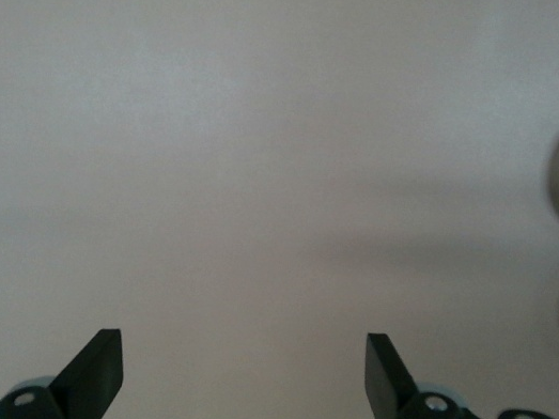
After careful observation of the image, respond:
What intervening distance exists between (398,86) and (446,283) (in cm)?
28.8

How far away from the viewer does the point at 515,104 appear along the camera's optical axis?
0.552 m

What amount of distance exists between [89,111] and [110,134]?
1.70 inches

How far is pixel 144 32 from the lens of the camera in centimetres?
55.2

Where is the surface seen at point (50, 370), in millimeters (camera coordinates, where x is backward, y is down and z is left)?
(-653, 256, 364)

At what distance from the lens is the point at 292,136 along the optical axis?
57.1 cm

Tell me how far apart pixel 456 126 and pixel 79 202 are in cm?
54.5

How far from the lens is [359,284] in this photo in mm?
607

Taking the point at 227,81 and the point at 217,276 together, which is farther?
the point at 217,276

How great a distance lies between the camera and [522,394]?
628mm

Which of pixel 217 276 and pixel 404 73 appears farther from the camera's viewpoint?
pixel 217 276

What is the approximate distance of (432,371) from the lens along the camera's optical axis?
0.627 meters

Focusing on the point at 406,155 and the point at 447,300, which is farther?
the point at 447,300

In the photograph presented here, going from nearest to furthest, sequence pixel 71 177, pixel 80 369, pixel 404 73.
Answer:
pixel 80 369 < pixel 404 73 < pixel 71 177

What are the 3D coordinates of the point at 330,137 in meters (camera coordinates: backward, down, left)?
(-0.569, -0.099, -0.070)

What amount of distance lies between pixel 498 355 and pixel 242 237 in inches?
16.34

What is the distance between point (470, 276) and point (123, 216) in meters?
0.509

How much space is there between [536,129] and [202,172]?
1.504 ft

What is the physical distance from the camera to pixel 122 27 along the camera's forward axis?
55.2 cm

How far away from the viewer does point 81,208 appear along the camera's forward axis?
1.976 ft

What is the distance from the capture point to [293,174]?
0.581 metres

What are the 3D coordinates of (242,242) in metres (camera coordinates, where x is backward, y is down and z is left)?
(-0.602, 0.047, 0.054)

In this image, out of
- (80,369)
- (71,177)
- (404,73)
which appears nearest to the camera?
(80,369)
